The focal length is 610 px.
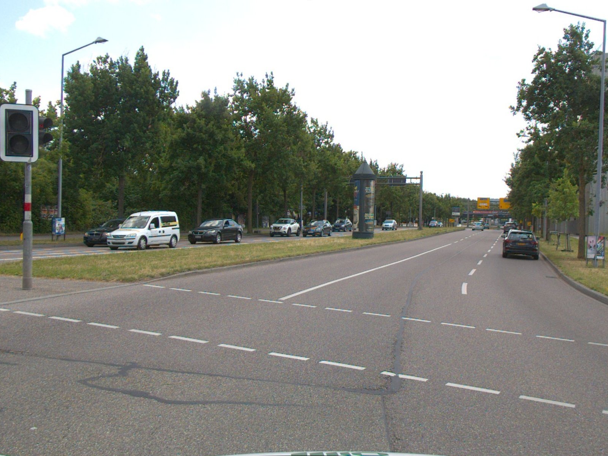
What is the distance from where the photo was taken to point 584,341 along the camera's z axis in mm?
8806

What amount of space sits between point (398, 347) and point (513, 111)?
86.3ft

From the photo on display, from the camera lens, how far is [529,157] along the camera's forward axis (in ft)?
187

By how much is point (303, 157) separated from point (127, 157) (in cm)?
2415

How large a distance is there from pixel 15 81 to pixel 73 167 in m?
8.86

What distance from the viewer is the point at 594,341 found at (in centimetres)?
886

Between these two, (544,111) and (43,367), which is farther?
(544,111)

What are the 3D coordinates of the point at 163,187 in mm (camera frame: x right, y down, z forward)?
(-10529, -2859, 45983)

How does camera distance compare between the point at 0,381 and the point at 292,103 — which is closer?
the point at 0,381

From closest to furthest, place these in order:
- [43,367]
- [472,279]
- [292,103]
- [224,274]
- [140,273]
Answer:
[43,367]
[140,273]
[224,274]
[472,279]
[292,103]

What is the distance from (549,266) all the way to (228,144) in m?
29.6

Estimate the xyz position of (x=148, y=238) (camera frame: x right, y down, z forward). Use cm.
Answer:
(-711, 44, 2816)

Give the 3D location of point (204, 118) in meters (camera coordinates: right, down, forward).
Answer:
(-7.27, -7.59, 44.69)

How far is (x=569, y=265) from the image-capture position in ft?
78.0

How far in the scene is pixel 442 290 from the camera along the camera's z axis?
47.5ft

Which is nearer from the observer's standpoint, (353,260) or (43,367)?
(43,367)

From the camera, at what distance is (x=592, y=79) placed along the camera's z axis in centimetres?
2795

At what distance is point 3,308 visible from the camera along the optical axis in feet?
29.3

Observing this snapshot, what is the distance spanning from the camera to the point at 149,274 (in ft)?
44.6

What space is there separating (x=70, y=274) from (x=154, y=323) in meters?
5.98

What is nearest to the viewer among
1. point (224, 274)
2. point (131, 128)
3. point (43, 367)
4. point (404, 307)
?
point (43, 367)

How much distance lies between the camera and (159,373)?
19.5ft

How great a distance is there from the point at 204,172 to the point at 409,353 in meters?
40.6
